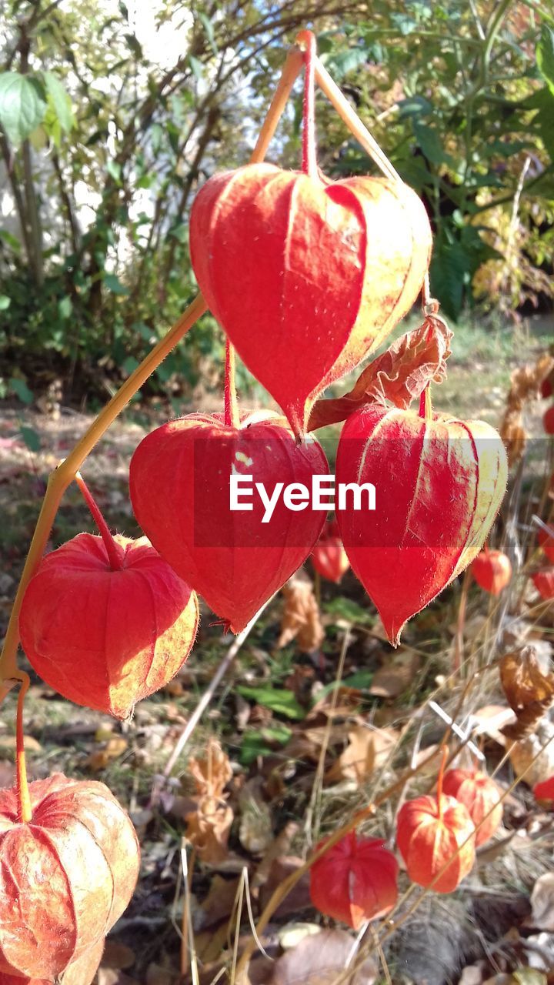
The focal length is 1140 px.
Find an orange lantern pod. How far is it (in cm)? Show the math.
Pixel: (305, 266)
Edges: (302, 432), (308, 32)
Apparent size = √((308 − 302)² + (432 − 32)²) = 400 px
Real size ≈ 6.1 cm
Distance = focal length × real size / apparent size = 1140 × 6.1 / 400 = 17.4 cm
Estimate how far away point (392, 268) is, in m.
0.174
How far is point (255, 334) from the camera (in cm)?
17.5
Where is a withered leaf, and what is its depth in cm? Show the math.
Pixel: (393, 373)
Edges: (308, 429), (452, 335)
Apparent size = √((452 − 308)² + (429 − 335)²) = 172 px
Real size ≈ 3.1 cm
Distance = focal length × real size / apparent size = 1140 × 3.1 / 172 = 20.5 cm
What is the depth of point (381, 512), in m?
0.195
